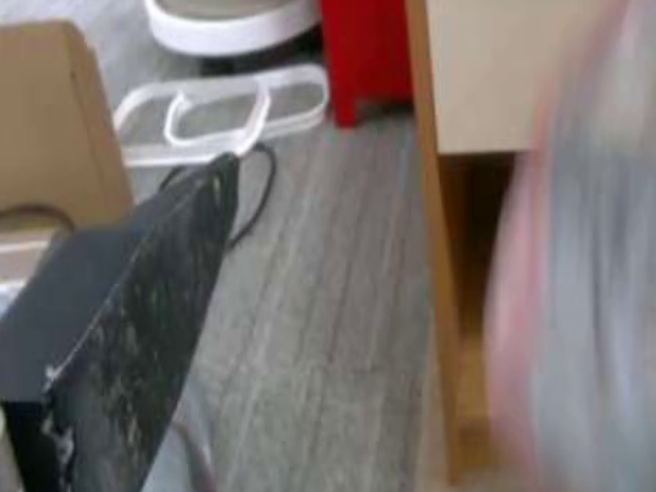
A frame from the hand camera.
Prompt: For this image, is the spot at (266, 132) less than 170 cm away from the camera?
Options: Yes | No
Response: Yes

Prompt: From the camera, how far is the spot at (197, 51)?
Options: 32.0 cm | 116.1 cm | 221.2 cm | 61.0 cm
Response: 116.1 cm

Prompt: Looking at this photo, what's the depth of the spot at (431, 232)?
Options: 178.9 cm | 95.4 cm | 27.1 cm | 50.8 cm
Response: 50.8 cm

